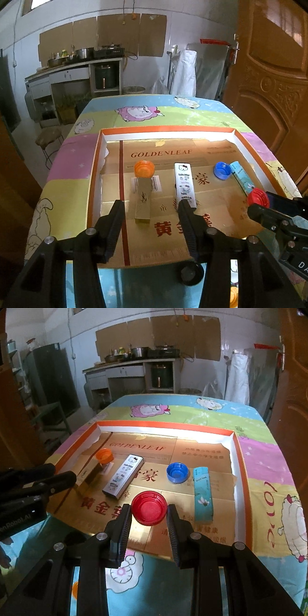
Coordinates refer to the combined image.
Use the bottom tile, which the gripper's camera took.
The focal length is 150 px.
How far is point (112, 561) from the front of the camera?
0.061 metres

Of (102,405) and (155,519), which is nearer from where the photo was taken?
(155,519)

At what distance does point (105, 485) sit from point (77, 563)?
15.9 cm

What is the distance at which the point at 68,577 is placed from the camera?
0.151 ft

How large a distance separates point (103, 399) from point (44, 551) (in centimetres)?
208.1

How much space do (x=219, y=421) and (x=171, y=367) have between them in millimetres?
1384

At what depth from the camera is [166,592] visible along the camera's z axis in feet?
0.340

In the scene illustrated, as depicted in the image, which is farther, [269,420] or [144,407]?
[269,420]

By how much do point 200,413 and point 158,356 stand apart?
1.284 metres

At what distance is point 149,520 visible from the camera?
116mm

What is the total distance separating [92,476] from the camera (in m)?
0.216

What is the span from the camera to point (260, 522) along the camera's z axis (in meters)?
0.145

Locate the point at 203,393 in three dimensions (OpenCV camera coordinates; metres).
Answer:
(0.418, -0.577, 1.096)

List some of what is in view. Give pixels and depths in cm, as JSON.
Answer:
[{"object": "cartoon tablecloth", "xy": [176, 412], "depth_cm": 38.4}, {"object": "blue cap", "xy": [177, 473], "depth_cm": 21.1}, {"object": "cardboard-lined tray", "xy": [239, 460], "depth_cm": 19.9}, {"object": "red cap", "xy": [149, 508], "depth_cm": 12.3}, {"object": "teal box", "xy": [203, 495], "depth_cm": 17.1}]

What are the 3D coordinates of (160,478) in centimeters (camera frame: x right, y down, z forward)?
(0.9, 2.4, 21.1)

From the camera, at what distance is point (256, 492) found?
180mm

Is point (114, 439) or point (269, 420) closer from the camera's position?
point (114, 439)

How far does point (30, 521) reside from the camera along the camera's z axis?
0.072 m
